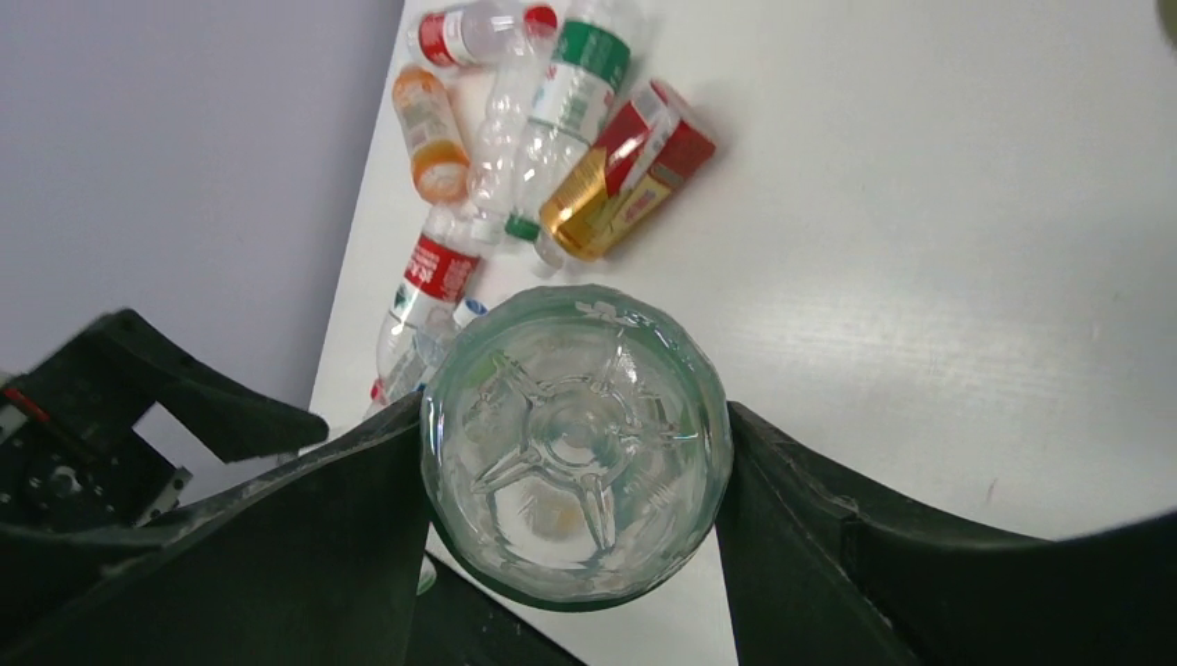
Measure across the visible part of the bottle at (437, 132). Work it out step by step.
Actual size ≈ 5.6 cm
Opposite edges: (406, 141), (455, 128)
Size in pixels = √((455 − 406)² + (141 − 128)²) = 51 px
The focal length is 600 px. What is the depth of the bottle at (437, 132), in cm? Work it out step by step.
Distance = focal length × actual size ÷ size in pixels = 600 × 5.6 ÷ 51 = 65.9 cm
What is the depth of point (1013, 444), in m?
0.308
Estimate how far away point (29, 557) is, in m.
0.040
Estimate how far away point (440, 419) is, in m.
0.110
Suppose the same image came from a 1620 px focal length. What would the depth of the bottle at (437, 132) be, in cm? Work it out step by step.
Distance = focal length × actual size ÷ size in pixels = 1620 × 5.6 ÷ 51 = 177.9 cm
